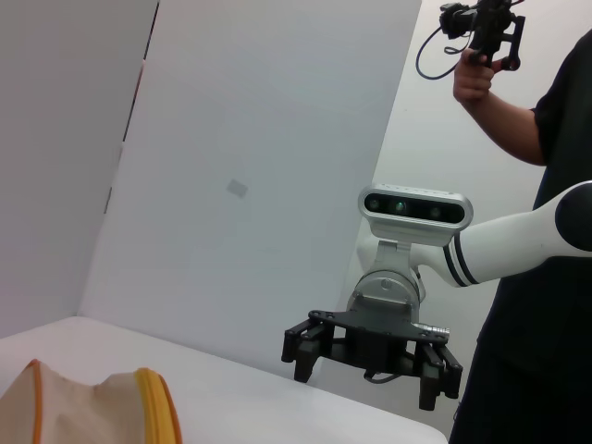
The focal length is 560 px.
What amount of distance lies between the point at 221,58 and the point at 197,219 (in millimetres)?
258

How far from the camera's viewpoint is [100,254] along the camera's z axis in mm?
910

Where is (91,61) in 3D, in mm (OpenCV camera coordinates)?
(-264, -217, 757)

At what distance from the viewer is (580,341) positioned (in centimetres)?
79.1

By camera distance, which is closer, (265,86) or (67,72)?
(67,72)

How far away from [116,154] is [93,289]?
220 millimetres

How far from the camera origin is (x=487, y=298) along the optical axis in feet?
5.749

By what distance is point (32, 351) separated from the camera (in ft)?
2.315

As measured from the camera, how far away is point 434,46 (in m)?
1.758

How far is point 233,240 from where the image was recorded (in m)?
0.885

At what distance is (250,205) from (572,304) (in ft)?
1.605

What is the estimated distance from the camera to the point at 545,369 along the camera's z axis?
827 mm

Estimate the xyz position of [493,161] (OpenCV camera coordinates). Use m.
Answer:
(0.621, -0.193, 1.730)

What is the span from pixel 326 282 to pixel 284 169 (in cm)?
18.7

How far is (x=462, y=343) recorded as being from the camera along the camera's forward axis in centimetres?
176.6

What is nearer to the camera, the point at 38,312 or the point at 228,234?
the point at 38,312

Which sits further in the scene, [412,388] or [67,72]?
[412,388]
